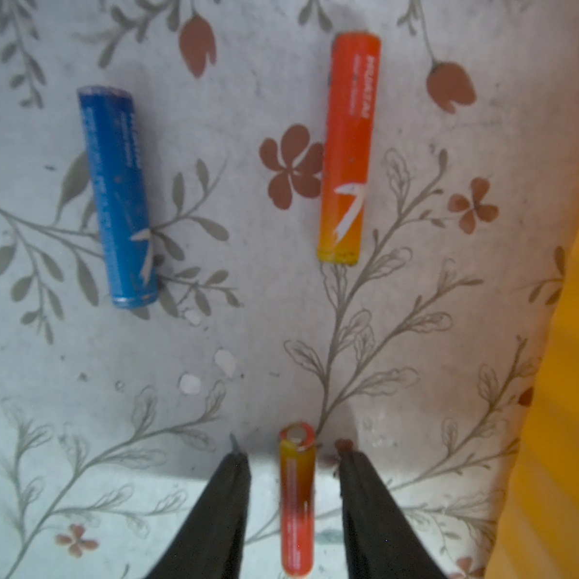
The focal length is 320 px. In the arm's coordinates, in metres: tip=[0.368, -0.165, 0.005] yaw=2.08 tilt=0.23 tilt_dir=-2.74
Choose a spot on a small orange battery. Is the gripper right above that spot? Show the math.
Small orange battery: at (296, 511)
Going straight down, the gripper lands at: (304, 470)
Offset right in the image ≈ -0.002 m
Offset up in the image ≈ -0.006 m
Image right, in the arm's axes = (cos(yaw), sin(yaw)) = (cos(2.08), sin(2.08)) = (-0.487, 0.873)
Image up, in the arm's axes = (-sin(yaw), cos(yaw)) = (-0.873, -0.487)
Move = offset right × image right + offset up × image up = -0.002 × (-0.487, 0.873) + (-0.006) × (-0.873, -0.487) = (0.006, 0.001) m
New position = tip + move = (0.368, -0.165) + (0.006, 0.001) = (0.374, -0.164) m
Distance to move = √(0.006² + 0.001²) = 0.006 m
Lined up (within 0.02 m)? 0.006 < 0.02, so yes
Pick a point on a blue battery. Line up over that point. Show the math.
Blue battery: at (120, 196)
Going straight down, the gripper lands at: (304, 470)
Offset right in the image ≈ -0.041 m
Offset up in the image ≈ 0.074 m
Image right, in the arm's axes = (cos(yaw), sin(yaw)) = (cos(2.08), sin(2.08)) = (-0.487, 0.873)
Image up, in the arm's axes = (-sin(yaw), cos(yaw)) = (-0.873, -0.487)
Move = offset right × image right + offset up × image up = -0.041 × (-0.487, 0.873) + 0.074 × (-0.873, -0.487) = (-0.045, -0.072) m
New position = tip + move = (0.368, -0.165) + (-0.045, -0.072) = (0.323, -0.237) m
Distance to move = √((-0.045)² + (-0.072)²) = 0.085 m
Lined up before moving (within 0.02 m)? 0.085 ≥ 0.02, so no
